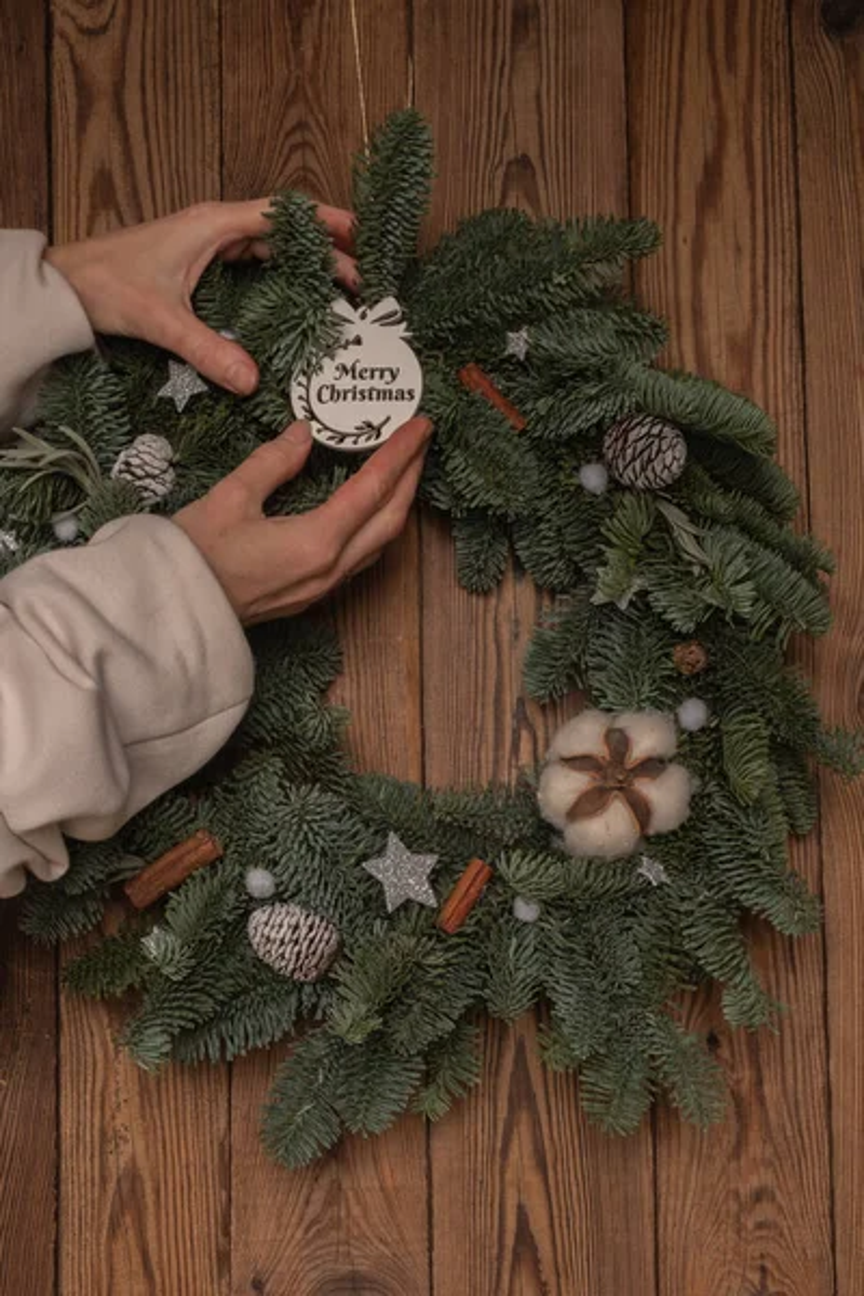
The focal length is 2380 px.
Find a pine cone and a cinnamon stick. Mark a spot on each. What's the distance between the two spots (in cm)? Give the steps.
Pine cone: at (292, 940), depth ~ 126.3 cm
Cinnamon stick: at (173, 869), depth ~ 128.3 cm
Offset across the image ~ 7.5 cm
Depth offset = 128.3 - 126.3 = 2.0 cm
Distance = sqrt(offset across the image**2 + depth offset**2) = sqrt(7.5**2 + 2.0**2) = 7.8 cm
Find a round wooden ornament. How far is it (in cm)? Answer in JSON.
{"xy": [361, 381], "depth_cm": 130.2}
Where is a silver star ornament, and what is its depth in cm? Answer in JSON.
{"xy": [402, 875], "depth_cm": 128.5}
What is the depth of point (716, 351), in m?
1.409
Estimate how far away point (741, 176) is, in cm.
142.3
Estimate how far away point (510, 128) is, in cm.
140.9
